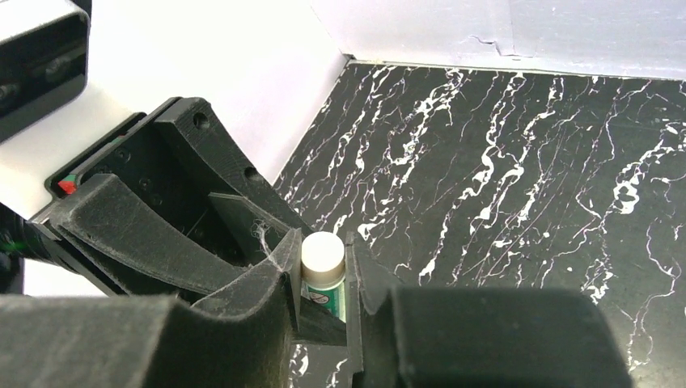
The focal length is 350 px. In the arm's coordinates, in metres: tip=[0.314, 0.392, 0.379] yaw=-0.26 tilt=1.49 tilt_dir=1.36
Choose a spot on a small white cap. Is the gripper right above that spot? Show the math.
Small white cap: pixel (322, 244)
Spot straight below the gripper: (488, 361)
Offset right in the picture ≈ 0.004 m
Offset up in the picture ≈ -0.007 m, after correcting for the viewing angle (in raw pixels, the point is above the landing spot)
Picture right, in the arm's axes = (cos(yaw), sin(yaw)) = (cos(-0.26), sin(-0.26)) = (0.966, -0.257)
Picture up, in the arm's axes = (-sin(yaw), cos(yaw)) = (0.257, 0.966)
Move = offset right · picture right + offset up · picture up = 0.004 · (0.966, -0.257) + (-0.007) · (0.257, 0.966) = (0.002, -0.008) m
New position = tip + move = (0.314, 0.392) + (0.002, -0.008) = (0.316, 0.384) m
Distance to move = √(0.002² + (-0.008)²) = 0.008 m
Lined up (within 0.02 m)? 0.008 < 0.02, so yes
